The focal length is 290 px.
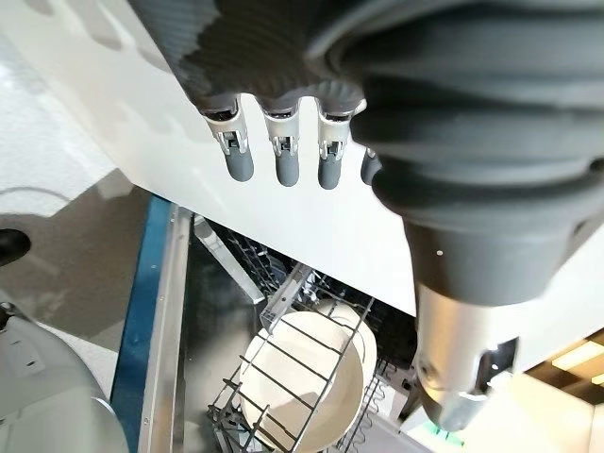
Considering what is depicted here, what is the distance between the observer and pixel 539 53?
41mm

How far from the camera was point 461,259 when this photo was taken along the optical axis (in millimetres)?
63

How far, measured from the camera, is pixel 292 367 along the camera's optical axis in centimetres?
50.7

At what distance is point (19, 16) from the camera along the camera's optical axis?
357 mm

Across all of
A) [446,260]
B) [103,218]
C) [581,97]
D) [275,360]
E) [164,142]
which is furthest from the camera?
[103,218]

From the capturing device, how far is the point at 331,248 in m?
0.386

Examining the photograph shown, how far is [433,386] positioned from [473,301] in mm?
41

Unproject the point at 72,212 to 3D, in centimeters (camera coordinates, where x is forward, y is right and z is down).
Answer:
(63.1, -49.7, -6.5)

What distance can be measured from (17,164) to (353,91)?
721 mm

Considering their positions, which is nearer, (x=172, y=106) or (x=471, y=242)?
(x=471, y=242)

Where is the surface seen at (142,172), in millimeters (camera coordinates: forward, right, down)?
(555, -308, -132)

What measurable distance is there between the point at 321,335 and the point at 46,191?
1.986 feet

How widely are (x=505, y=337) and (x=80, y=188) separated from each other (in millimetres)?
776

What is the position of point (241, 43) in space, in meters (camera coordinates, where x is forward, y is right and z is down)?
(0.072, -0.016, -0.048)

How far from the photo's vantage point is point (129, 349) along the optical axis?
0.398 metres

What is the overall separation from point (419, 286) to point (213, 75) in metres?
0.083

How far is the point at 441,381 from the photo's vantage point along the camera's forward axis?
90 mm

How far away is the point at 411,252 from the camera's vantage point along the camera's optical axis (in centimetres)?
7.6

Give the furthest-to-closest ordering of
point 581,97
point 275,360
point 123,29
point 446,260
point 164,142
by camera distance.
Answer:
point 275,360 > point 164,142 > point 123,29 > point 446,260 > point 581,97

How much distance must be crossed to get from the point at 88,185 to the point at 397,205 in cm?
75.8

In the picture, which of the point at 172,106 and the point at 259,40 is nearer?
the point at 259,40

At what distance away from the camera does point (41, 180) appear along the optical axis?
22.80 inches

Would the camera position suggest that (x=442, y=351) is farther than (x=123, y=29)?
No
